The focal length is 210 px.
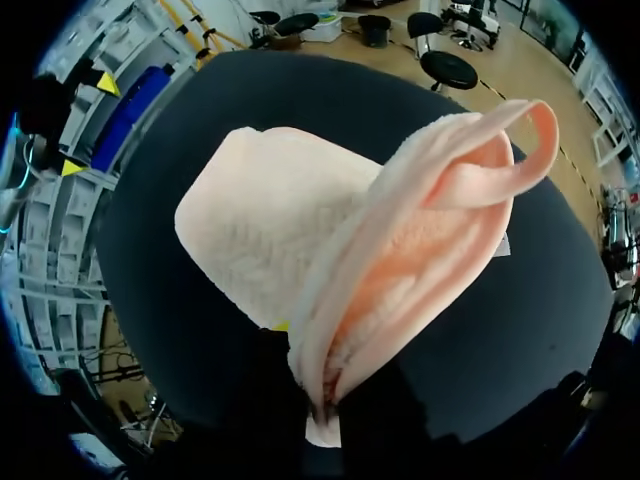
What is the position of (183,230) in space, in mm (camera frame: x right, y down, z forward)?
(-153, -7, 191)

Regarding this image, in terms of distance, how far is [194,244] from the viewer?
0.193 m

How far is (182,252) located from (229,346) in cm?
14.4

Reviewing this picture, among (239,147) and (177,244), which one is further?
(177,244)

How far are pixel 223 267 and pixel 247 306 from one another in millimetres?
46

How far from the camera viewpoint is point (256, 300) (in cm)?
18.4

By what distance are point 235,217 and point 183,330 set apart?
190 millimetres

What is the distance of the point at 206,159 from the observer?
270mm

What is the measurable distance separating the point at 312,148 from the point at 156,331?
0.364m

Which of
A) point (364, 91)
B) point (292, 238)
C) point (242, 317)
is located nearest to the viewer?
point (292, 238)

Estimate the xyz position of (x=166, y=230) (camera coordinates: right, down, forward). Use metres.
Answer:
(-0.249, -0.010, 0.264)

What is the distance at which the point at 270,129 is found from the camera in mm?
248

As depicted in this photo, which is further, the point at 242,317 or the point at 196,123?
the point at 196,123

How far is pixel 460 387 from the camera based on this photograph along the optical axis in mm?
147

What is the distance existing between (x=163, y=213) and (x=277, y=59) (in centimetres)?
35.3

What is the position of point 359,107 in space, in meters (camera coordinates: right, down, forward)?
(0.044, -0.166, 0.231)

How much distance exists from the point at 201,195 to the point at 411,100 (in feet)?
0.920

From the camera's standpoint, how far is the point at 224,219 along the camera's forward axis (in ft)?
0.633

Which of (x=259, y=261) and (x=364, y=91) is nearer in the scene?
(x=259, y=261)

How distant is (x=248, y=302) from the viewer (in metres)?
0.186

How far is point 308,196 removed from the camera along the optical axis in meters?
0.189

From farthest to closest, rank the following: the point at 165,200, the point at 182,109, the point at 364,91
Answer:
the point at 182,109
the point at 165,200
the point at 364,91

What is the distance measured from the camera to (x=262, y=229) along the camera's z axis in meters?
0.189
